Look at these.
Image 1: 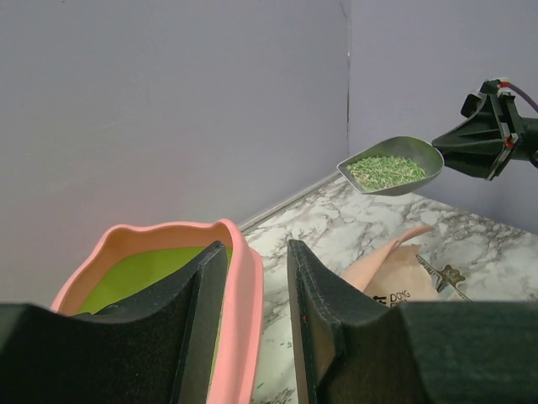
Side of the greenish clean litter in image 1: right.
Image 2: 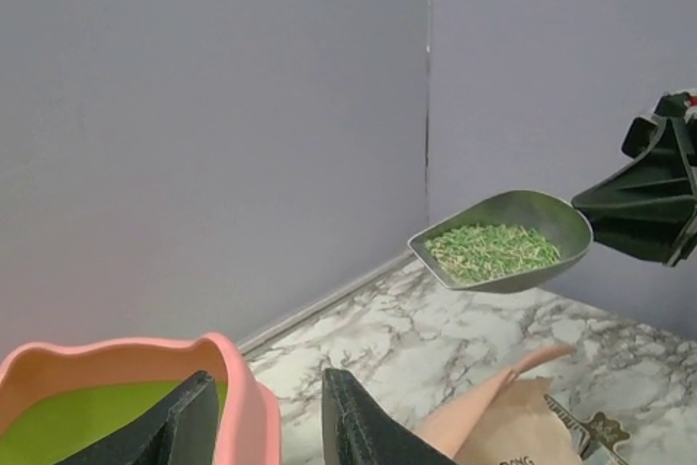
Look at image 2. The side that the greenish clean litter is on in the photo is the right.
